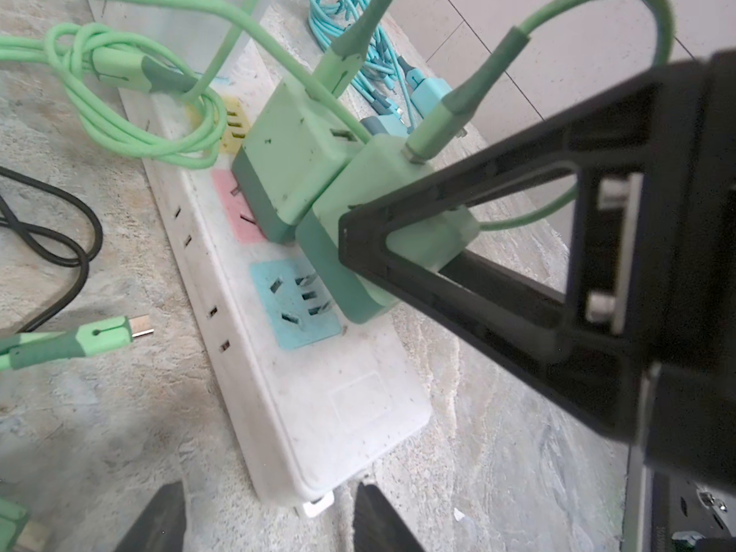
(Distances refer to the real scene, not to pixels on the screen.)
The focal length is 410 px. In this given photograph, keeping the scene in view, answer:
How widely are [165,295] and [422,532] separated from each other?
0.147 meters

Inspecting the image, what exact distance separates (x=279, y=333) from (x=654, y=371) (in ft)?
0.322

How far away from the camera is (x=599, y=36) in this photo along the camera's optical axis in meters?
0.518

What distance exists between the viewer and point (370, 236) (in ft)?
0.412

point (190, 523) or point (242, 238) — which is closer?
point (190, 523)

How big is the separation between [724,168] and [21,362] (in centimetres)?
15.3

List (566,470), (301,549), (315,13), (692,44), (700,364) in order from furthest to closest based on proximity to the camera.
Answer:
1. (692,44)
2. (315,13)
3. (566,470)
4. (301,549)
5. (700,364)

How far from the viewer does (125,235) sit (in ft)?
0.489

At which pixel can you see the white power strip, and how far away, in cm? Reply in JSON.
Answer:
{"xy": [336, 419], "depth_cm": 14.2}

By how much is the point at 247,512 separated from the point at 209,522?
0.57 inches

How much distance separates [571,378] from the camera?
10.0cm

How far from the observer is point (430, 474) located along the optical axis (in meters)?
0.212

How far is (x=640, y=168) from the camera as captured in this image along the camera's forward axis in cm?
8.5

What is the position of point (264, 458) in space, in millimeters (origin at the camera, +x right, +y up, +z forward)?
(-35, -57, 134)

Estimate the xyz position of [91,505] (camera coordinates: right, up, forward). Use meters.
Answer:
(-0.081, -0.064, 0.106)

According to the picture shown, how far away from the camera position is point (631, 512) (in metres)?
0.326

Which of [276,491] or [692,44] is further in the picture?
[692,44]

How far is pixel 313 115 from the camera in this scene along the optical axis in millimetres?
142
